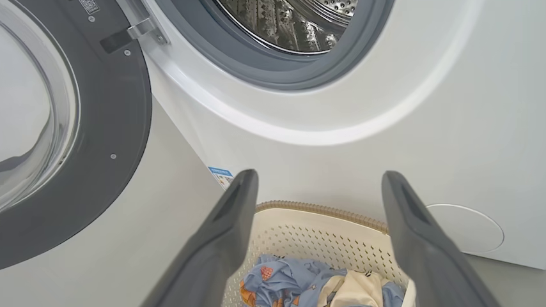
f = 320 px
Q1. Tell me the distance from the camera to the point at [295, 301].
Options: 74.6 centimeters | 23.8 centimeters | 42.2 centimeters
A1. 42.2 centimeters

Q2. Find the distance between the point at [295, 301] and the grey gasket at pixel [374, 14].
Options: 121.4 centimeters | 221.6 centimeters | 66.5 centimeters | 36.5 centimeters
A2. 36.5 centimeters

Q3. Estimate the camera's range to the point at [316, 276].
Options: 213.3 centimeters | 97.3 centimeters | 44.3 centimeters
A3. 44.3 centimeters

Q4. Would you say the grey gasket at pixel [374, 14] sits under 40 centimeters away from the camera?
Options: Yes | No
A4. Yes

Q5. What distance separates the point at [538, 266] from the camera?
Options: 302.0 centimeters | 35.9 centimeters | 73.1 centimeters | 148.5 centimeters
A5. 35.9 centimeters

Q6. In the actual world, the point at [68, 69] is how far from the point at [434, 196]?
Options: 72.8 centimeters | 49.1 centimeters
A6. 49.1 centimeters

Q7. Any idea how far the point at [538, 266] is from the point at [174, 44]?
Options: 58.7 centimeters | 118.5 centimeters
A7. 58.7 centimeters

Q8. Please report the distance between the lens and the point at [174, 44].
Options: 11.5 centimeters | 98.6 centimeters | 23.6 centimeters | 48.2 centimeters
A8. 48.2 centimeters

